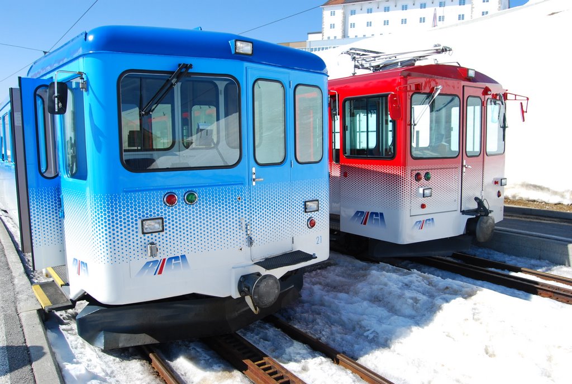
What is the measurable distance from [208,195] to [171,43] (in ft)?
4.50

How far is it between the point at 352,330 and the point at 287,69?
114 inches

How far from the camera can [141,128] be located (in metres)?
3.90

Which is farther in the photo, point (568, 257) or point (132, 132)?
point (568, 257)

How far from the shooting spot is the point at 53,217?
463cm

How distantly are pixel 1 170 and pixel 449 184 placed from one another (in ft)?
27.0

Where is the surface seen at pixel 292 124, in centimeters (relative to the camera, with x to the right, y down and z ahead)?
(7, -71, 485)

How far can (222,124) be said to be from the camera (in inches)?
170

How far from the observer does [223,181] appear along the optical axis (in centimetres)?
431

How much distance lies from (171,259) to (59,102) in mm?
1624

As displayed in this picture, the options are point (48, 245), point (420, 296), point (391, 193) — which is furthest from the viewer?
point (391, 193)

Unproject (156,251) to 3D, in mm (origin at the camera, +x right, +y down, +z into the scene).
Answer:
(-1111, 509, 3959)

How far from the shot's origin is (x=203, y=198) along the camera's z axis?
420cm

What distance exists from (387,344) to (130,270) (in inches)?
104

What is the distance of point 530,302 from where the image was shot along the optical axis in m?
5.69

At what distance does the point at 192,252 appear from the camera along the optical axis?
419 centimetres

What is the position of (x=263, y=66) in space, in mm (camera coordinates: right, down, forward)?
(-217, -1235, 4527)

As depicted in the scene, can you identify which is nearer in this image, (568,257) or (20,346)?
(20,346)

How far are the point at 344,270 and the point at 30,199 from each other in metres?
4.48

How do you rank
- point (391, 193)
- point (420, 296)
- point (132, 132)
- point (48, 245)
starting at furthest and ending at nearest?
point (391, 193)
point (420, 296)
point (48, 245)
point (132, 132)

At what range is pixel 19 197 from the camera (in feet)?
14.6

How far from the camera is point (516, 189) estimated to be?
1483cm
